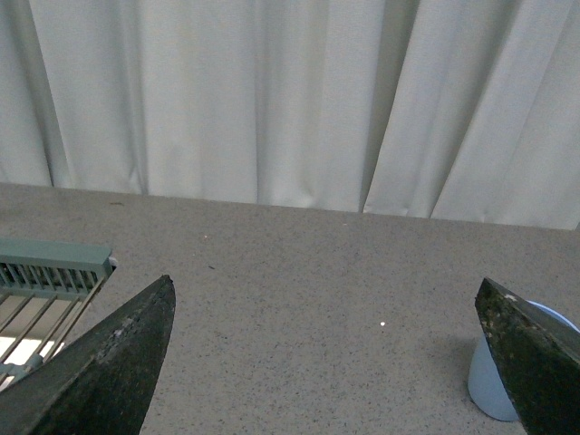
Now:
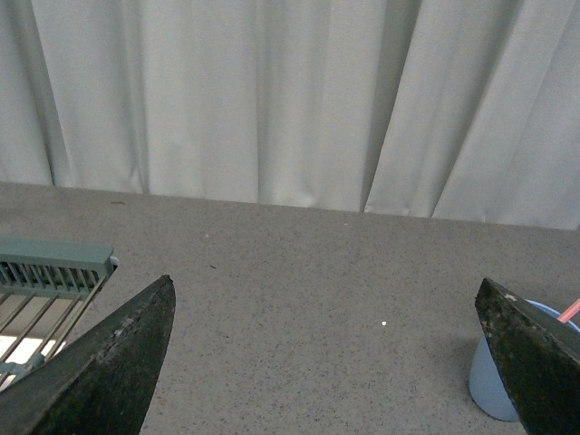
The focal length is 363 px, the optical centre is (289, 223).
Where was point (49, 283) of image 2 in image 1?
[48, 284]
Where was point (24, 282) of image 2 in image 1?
[23, 283]
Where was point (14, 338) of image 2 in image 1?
[13, 339]
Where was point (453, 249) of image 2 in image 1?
[452, 249]
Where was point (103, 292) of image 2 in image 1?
[102, 293]
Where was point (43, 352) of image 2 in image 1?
[42, 354]
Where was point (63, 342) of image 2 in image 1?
[62, 343]
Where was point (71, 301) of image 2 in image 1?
[69, 302]
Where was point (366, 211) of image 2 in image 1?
[365, 211]
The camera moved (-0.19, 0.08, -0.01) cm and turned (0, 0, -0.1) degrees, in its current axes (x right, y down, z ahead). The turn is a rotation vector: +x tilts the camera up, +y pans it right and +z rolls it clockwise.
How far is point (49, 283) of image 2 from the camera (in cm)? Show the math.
Match in image 1: (48, 284)
Lens distortion: small
Corrected for the turn = (48, 284) rotated by (0, 0, 0.1) degrees = (48, 284)
Shift in x = 48 - 49 = -1 px, too small to triangulate
Depth ~ 50.8 cm
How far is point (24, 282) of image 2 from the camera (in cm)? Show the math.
Match in image 1: (23, 283)
Lens distortion: small
Corrected for the turn = (23, 283) rotated by (0, 0, 0.1) degrees = (23, 283)
Shift in x = 23 - 24 = -1 px, too small to triangulate
Depth ~ 50.9 cm
